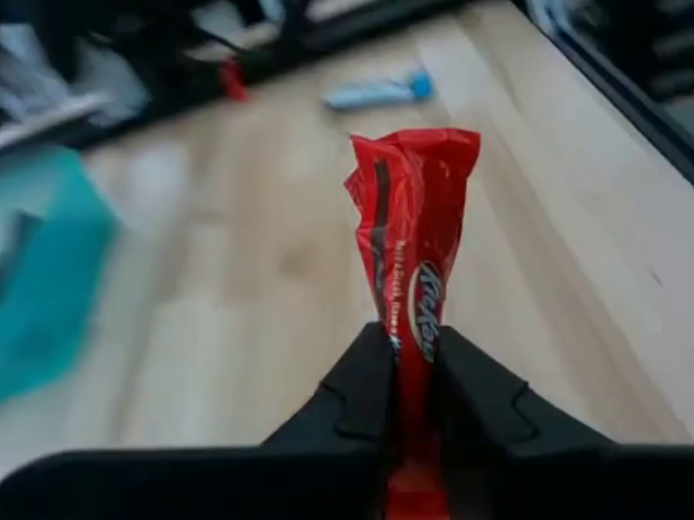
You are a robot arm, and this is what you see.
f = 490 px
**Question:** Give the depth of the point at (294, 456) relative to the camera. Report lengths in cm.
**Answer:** approx. 3.5 centimeters

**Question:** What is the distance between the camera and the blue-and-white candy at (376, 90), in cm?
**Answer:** approx. 39.1 centimeters

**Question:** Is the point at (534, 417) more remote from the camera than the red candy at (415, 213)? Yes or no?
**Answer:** no

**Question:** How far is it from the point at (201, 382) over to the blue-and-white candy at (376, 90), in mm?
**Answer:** approx. 261 millimeters

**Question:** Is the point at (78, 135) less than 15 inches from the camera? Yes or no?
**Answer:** no

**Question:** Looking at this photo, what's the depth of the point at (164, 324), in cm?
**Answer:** approx. 30.7 centimeters

